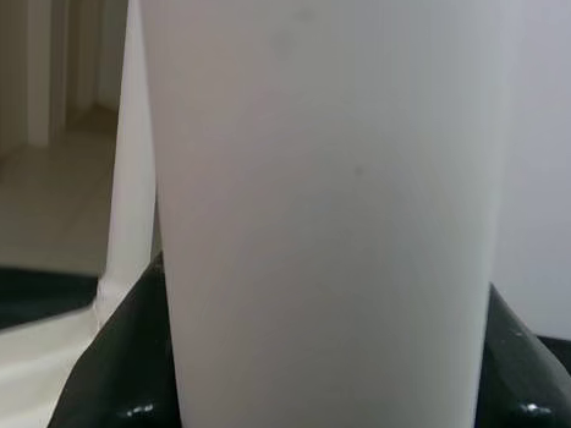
[request] In three-dimensional space, how far apart are the spot at pixel (510, 390) and the spot at pixel (155, 362)? Measure in cm. Round it. Leave out the unit.
[reply] 4
[request] What's the distance from my viewpoint to the spot at pixel (171, 292)? Measure in cm. Round it. Leave out the unit.
[reply] 6
[request] depth of the spot at pixel (180, 297)
Measure in cm. Round it. Leave out the unit.
[reply] 6
[request] how far away is the spot at pixel (206, 387) from the camera in this shot
Measure in cm. Round it. Leave out the unit.
[reply] 5
[request] I'm wondering how far the spot at pixel (153, 313) is from the spot at pixel (180, 297). Measure in cm. Round it. Leave out the unit.
[reply] 1
[request] How far does the camera sit from the spot at pixel (199, 396)? Measure in cm. Round it. Leave out the unit.
[reply] 6
[request] Give the depth of the spot at pixel (155, 362) relative to the camera. Measure in cm. Round it. Leave out the unit.
[reply] 6
[request] Can you measure the spot at pixel (171, 292) to the spot at pixel (206, 387)? Measure in cm. Round it. Leave out the unit.
[reply] 1
